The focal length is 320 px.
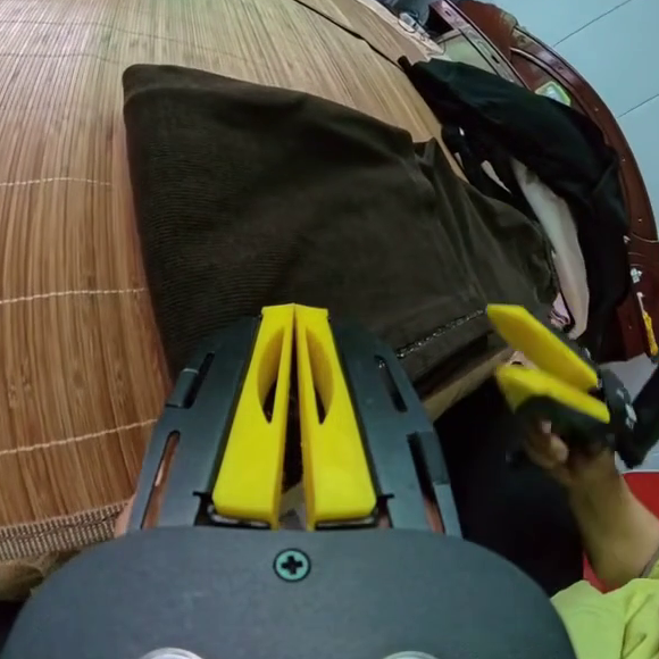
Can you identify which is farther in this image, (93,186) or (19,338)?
(93,186)

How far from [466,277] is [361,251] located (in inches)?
6.00

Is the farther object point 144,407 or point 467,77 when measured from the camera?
point 467,77

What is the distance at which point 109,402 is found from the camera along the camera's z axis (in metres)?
0.116

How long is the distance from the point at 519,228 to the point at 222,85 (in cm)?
54.4

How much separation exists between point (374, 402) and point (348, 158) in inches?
8.70

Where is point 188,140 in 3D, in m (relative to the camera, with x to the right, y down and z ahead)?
(-0.073, -0.101, 0.141)

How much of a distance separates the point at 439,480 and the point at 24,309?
166 mm

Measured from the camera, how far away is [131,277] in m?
0.137

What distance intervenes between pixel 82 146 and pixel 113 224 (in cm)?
5.9

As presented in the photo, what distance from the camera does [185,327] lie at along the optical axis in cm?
12.8

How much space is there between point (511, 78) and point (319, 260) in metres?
1.831

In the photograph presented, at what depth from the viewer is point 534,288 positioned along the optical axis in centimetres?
51.5

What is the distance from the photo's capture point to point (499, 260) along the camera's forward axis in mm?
454

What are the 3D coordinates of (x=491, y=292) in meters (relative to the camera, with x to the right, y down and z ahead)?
(0.211, -0.046, 0.389)

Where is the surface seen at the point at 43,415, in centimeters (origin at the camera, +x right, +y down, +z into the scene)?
(-11.5, 3.7, 9.5)

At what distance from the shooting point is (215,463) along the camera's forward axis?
2.63 inches

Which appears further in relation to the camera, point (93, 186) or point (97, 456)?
point (93, 186)

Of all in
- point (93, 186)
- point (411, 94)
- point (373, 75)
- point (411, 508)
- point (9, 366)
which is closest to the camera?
point (411, 508)

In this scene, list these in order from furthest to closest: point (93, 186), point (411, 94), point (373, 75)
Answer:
point (411, 94) > point (373, 75) > point (93, 186)

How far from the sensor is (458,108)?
0.643 metres

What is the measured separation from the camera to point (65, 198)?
11.9 centimetres

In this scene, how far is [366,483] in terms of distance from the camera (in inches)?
2.69
